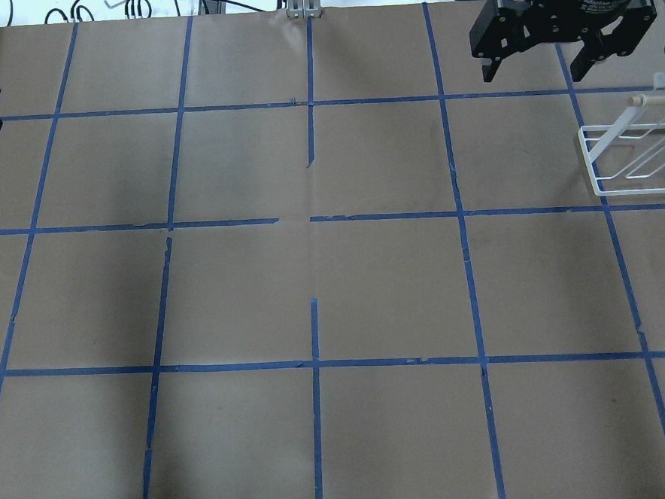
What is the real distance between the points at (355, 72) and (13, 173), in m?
0.658
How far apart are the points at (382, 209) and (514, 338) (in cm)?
28.6
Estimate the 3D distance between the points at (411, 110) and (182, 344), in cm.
57.0
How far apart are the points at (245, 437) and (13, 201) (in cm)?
58.1
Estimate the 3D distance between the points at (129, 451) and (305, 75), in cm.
71.1
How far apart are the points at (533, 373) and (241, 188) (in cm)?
54.4
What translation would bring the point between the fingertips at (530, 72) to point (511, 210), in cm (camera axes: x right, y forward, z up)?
10.6, 31.4, -13.5
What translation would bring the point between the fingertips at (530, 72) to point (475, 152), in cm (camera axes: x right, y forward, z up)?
6.3, 36.3, -3.2
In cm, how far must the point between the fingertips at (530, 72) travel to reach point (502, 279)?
37.4
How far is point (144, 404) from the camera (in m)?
0.774
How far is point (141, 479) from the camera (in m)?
0.734
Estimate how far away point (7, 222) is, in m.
0.912
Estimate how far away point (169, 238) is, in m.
0.885
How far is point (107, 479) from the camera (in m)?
0.738
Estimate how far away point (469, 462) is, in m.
0.718
